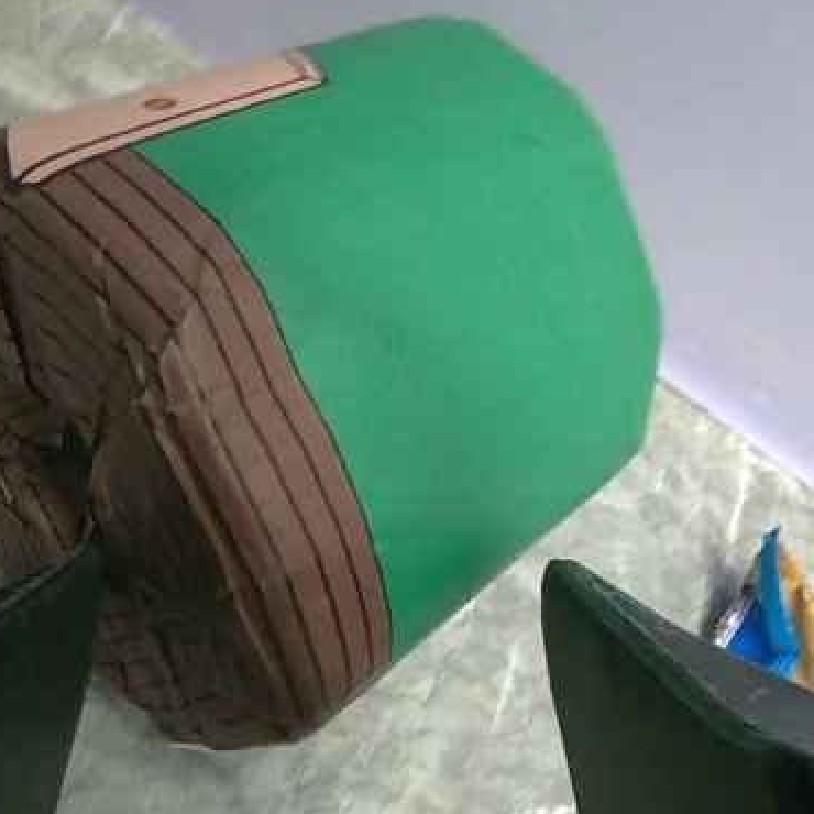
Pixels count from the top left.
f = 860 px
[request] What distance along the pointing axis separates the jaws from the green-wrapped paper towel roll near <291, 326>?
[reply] 0.3 in
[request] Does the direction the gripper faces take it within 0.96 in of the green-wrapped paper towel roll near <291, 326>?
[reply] No
